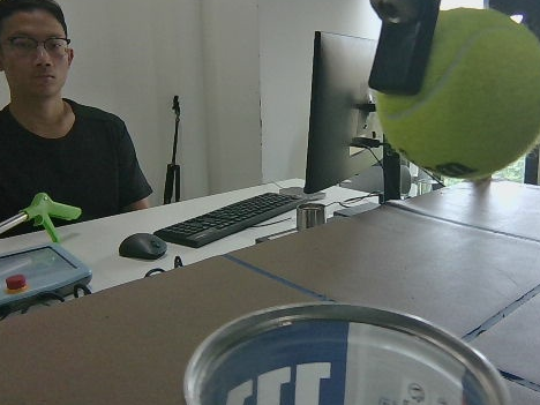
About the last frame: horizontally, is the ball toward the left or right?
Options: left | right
right
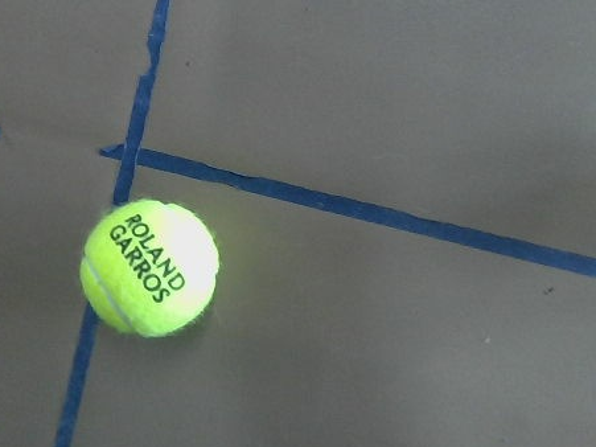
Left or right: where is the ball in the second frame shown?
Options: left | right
left
